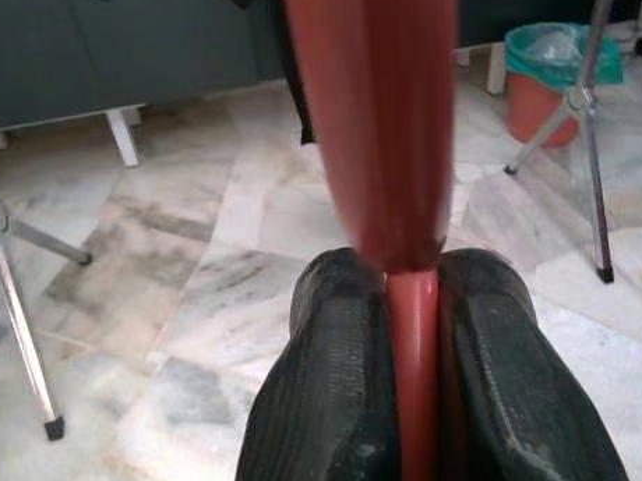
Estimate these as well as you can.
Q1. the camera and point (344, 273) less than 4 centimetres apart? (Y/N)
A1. N

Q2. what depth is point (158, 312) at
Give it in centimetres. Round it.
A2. 117 centimetres

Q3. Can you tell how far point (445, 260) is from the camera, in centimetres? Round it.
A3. 8 centimetres

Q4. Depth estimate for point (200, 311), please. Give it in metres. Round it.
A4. 1.16 metres

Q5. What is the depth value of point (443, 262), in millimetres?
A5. 83 millimetres

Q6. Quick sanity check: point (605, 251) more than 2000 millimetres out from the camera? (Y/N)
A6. N

